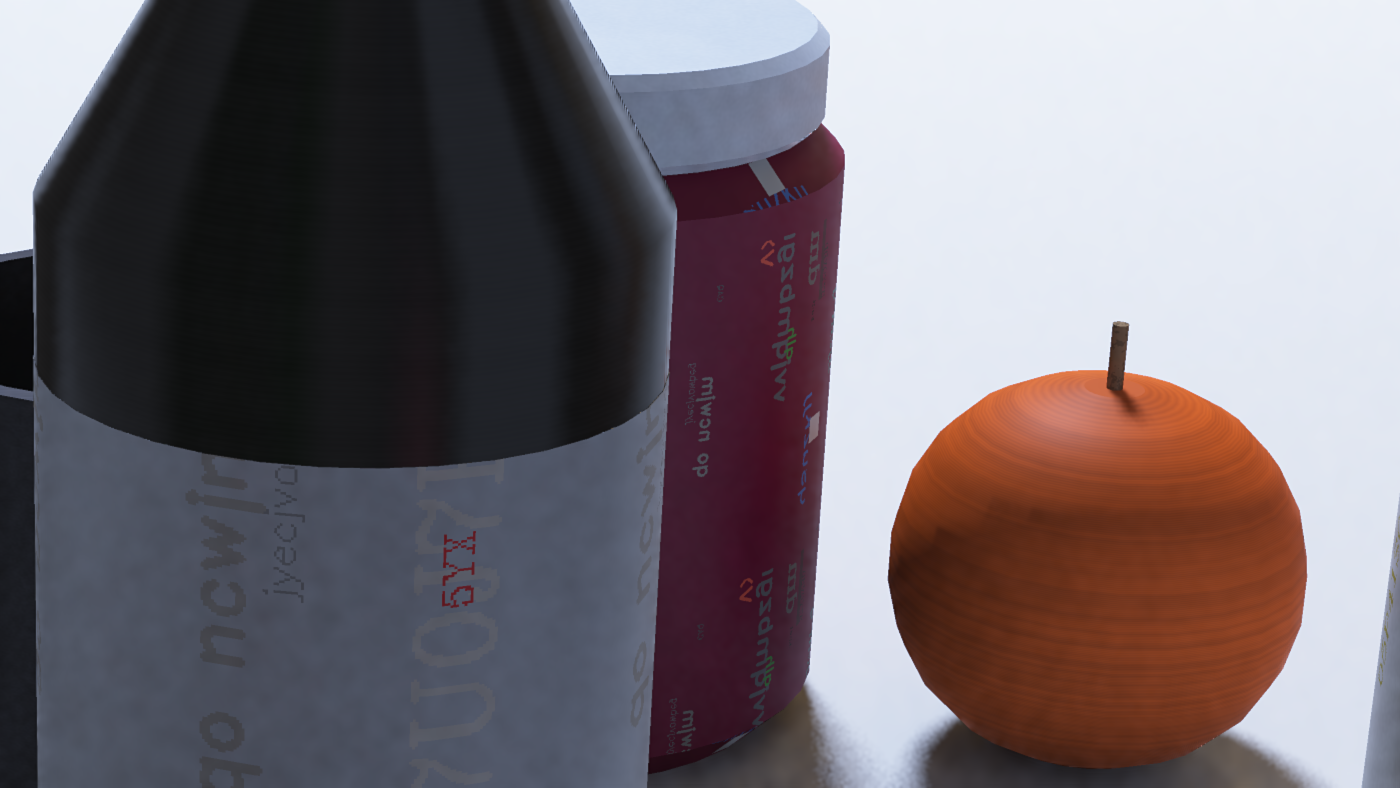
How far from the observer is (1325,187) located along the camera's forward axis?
854 millimetres

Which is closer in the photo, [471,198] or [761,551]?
[471,198]

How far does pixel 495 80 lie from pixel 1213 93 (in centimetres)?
61.8

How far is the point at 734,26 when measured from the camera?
513 millimetres

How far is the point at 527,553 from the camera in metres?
0.348

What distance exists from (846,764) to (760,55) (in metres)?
0.111

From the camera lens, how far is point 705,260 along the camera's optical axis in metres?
0.491

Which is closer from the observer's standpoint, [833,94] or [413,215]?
[413,215]

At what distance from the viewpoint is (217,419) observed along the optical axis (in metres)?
0.338

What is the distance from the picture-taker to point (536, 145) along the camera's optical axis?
1.123 feet

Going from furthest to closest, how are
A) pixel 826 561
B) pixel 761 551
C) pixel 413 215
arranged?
pixel 826 561
pixel 761 551
pixel 413 215

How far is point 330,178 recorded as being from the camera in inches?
13.15

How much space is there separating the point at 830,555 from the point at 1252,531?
0.117 m

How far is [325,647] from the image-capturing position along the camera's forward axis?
0.344m

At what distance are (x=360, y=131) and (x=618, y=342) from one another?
0.035 metres

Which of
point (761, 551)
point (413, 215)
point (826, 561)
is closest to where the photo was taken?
point (413, 215)

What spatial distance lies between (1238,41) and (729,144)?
20.84 inches

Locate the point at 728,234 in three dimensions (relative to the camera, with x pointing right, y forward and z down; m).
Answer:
(0.004, 0.492, -0.023)

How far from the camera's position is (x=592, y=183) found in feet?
1.137

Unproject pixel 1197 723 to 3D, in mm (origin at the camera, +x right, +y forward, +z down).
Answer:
(73, 513, 49)

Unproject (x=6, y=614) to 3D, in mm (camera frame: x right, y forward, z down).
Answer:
(-89, 446, 28)

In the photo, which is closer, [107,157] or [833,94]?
[107,157]

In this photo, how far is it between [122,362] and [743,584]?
18.7 cm
